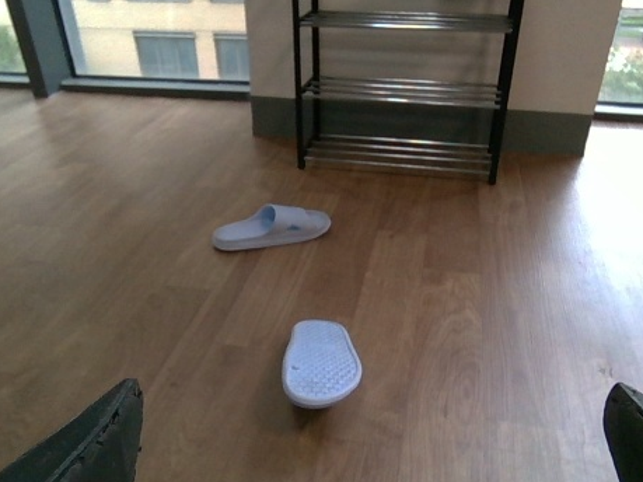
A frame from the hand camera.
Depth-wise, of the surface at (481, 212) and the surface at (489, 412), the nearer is the surface at (489, 412).
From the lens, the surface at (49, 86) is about 195 centimetres away.
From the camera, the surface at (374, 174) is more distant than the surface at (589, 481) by 79 centimetres.
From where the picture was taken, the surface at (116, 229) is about 118 centimetres away.
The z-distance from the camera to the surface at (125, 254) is 109 centimetres.
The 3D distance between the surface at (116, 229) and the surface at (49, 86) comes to 105 centimetres.
